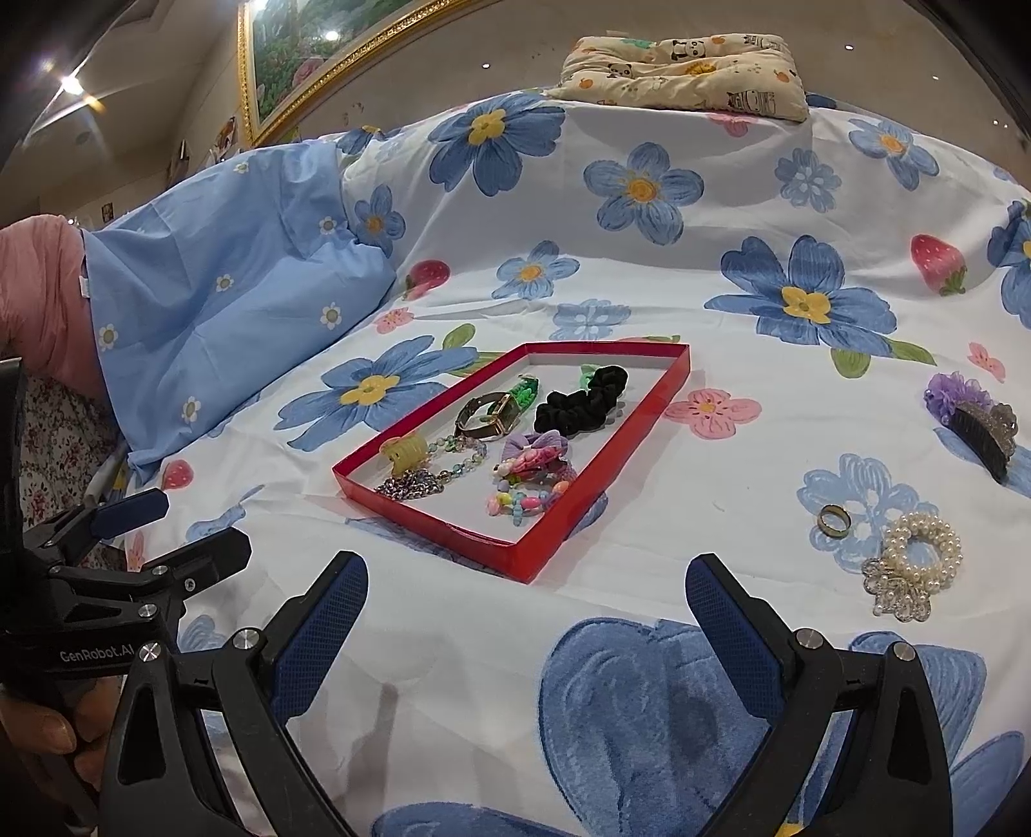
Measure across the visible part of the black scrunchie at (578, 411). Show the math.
Actual size ≈ 8.4 cm
Opposite edges: (535, 430), (625, 385)
Size in pixels = sqrt((625 - 535)^2 + (430 - 385)^2) = 101 px
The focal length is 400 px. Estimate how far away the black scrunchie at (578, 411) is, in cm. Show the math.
Distance from the camera = focal length * actual size / size in pixels = 400 * 8.4 / 101 = 33.3 cm
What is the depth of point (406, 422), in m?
0.373
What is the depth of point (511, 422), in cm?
35.9
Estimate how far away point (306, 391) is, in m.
0.537
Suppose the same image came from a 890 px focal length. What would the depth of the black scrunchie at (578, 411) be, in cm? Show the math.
Distance from the camera = focal length * actual size / size in pixels = 890 * 8.4 / 101 = 74.0 cm
